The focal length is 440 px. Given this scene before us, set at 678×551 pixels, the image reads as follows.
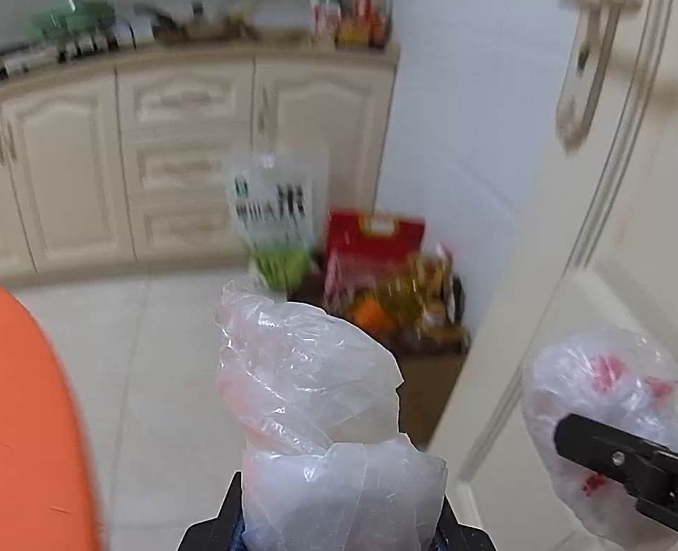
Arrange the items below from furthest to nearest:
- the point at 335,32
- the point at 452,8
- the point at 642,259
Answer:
the point at 335,32 > the point at 452,8 > the point at 642,259

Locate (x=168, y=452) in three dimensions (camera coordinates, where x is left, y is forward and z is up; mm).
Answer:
(413, 987, -408)

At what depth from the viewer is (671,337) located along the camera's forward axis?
1.160 feet

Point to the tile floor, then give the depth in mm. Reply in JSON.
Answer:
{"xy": [162, 378], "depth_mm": 1189}

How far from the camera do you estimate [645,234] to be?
400mm

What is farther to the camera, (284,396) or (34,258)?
(34,258)

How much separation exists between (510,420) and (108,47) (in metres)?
1.574

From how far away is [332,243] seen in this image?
1.299m

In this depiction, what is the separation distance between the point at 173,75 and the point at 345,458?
4.772ft

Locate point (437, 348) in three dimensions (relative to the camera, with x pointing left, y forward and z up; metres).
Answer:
(-0.220, 0.997, -0.158)

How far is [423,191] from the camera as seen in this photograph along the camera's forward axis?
50.37 inches

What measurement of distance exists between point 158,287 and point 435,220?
97.1 centimetres

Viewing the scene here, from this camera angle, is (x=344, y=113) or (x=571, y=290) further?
(x=344, y=113)

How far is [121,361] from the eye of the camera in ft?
4.011

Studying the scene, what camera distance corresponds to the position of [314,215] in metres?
1.502

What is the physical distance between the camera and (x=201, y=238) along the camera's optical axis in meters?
1.585

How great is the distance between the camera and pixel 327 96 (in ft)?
4.637

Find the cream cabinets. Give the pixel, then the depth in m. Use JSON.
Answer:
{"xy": [64, 180], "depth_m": 1.345}

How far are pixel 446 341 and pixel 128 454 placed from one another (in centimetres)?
79.7
